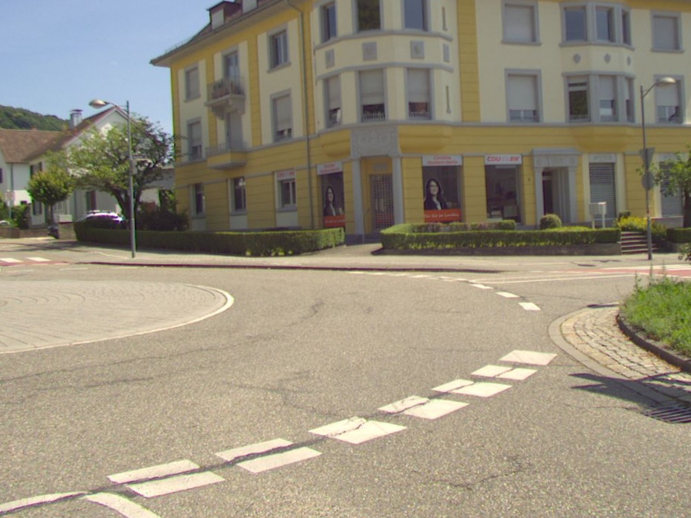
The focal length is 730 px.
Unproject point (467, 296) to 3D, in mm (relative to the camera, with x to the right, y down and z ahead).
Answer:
(2170, 630, 12905)

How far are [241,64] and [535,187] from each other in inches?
625

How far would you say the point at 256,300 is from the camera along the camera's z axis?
1298 cm

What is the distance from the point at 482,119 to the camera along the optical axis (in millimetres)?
30695

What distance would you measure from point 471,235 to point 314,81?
11.2 m

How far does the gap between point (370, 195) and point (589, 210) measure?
10233mm

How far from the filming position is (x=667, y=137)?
34013 mm

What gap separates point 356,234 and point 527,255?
7.17m

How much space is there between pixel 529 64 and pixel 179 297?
23.0 meters

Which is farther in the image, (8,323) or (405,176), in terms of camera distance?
(405,176)

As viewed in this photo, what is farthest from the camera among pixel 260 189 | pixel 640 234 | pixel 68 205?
pixel 68 205

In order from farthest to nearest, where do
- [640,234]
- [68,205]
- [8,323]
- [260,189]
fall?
[68,205] > [260,189] > [640,234] > [8,323]

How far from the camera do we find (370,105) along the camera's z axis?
3579 centimetres

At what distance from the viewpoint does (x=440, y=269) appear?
20.2 m

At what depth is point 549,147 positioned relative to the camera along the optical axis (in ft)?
104

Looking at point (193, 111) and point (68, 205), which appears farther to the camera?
point (68, 205)

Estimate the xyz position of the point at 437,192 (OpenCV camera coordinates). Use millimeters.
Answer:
(3850, -2718, 30337)

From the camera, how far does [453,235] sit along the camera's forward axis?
2469 cm

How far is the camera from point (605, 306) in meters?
11.1

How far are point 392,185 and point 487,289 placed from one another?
16200 millimetres

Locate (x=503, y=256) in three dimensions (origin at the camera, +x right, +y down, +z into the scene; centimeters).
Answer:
(534, -8, 2460)

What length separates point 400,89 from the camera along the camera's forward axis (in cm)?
2868

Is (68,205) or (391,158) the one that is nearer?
(391,158)
